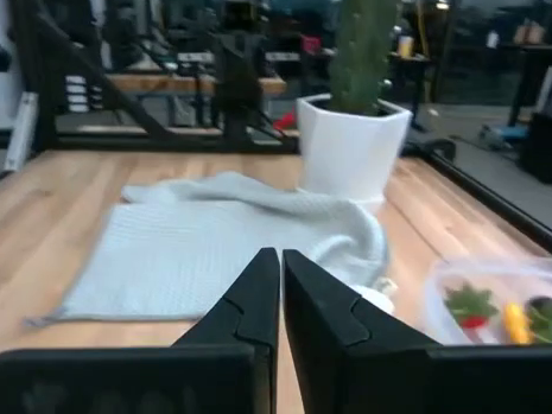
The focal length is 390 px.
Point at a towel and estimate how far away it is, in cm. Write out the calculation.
Pixel: (181, 240)
Edge pixels: (86, 263), (377, 222)
Size in the image = sqrt((377 - 86)^2 + (263 - 222)^2) = 294 px
True size: about 31.7 cm
Depth = focal length * true size / size in the image = 390 * 31.7 / 294 = 42.1 cm
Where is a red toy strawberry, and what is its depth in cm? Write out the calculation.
Pixel: (471, 309)
Edge pixels: (463, 285), (479, 327)
Size in the image = sqrt((479 - 463)^2 + (327 - 285)^2) = 45 px
True size: about 3.6 cm
Depth = focal length * true size / size in the image = 390 * 3.6 / 45 = 31.2 cm
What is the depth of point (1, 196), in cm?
53.5
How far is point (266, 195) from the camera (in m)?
0.50
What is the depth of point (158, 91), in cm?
168.7
